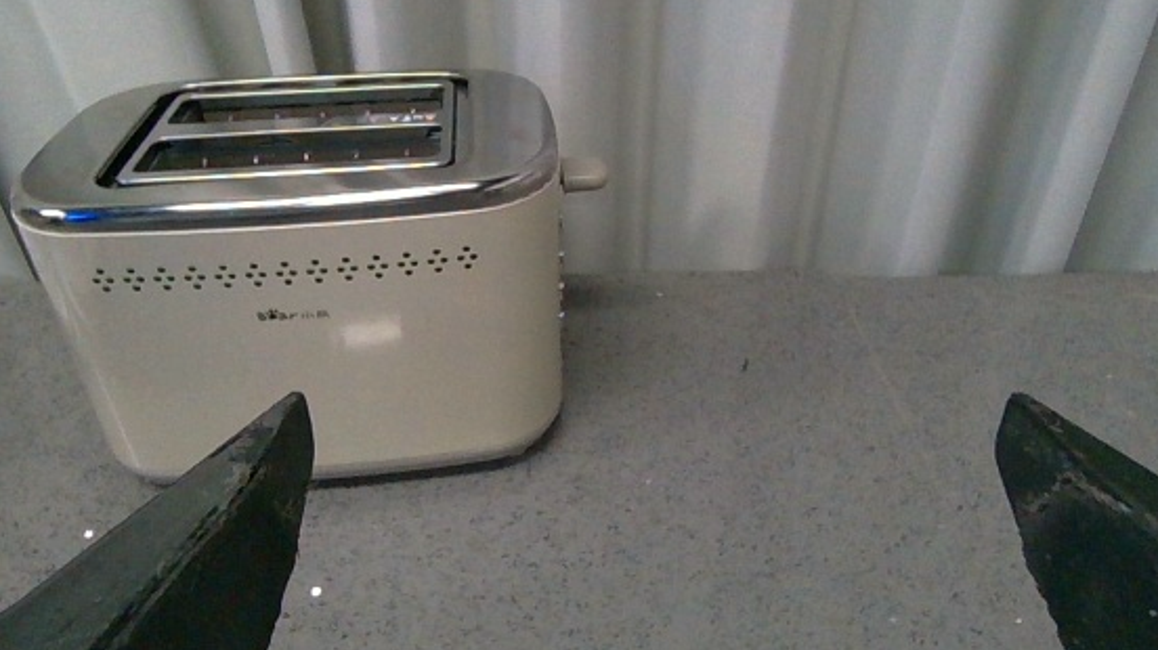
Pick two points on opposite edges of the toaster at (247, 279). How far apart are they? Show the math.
True size ≈ 23.4 cm
Edge pixels: (45, 287), (561, 268)
Apparent size = sqrt((561 - 45)^2 + (287 - 268)^2) = 516 px
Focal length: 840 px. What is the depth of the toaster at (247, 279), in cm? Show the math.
Distance = focal length * true size / apparent size = 840 * 23.4 / 516 = 38.1 cm
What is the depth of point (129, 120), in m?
0.424
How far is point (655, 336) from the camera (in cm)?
56.4
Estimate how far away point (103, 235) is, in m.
0.351
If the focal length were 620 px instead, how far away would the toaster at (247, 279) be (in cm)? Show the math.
Distance = focal length * true size / apparent size = 620 * 23.4 / 516 = 28.1 cm
